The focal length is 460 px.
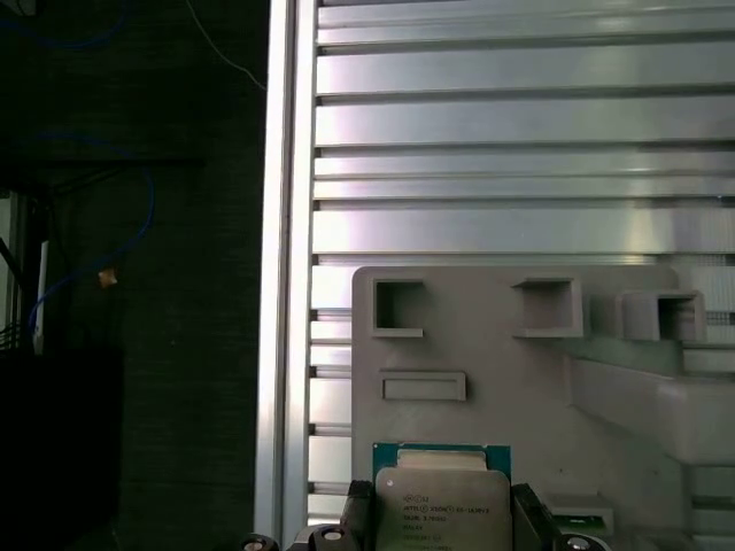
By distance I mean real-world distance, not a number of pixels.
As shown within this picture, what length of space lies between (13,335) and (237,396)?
0.52 m

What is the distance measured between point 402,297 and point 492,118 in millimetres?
144

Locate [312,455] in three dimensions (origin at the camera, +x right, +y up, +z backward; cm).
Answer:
(-3.8, -12.1, -31.5)

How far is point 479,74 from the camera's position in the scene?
0.33 m

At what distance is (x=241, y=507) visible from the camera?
3.644 feet

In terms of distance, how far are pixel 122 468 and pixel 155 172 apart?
77.5 centimetres

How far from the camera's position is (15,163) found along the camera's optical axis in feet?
3.58

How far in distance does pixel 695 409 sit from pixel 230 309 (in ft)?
3.64

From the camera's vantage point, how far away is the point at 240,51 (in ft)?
4.03

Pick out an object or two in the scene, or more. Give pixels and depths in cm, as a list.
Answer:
- ribbed aluminium bench [517, 172]: 31.9 cm
- grey plastic tray [482, 346]: 30.4 cm
- cpu [442, 503]: 12.6 cm

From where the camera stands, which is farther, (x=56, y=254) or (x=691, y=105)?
(x=56, y=254)

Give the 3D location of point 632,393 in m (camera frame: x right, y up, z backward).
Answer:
(0.121, -0.051, -0.206)

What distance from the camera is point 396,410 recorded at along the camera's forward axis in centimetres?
30.5

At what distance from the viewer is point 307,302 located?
324 mm

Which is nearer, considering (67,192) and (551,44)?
(551,44)

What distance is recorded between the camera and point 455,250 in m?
0.32

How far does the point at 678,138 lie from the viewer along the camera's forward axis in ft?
1.02

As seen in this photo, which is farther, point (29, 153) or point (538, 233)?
point (29, 153)
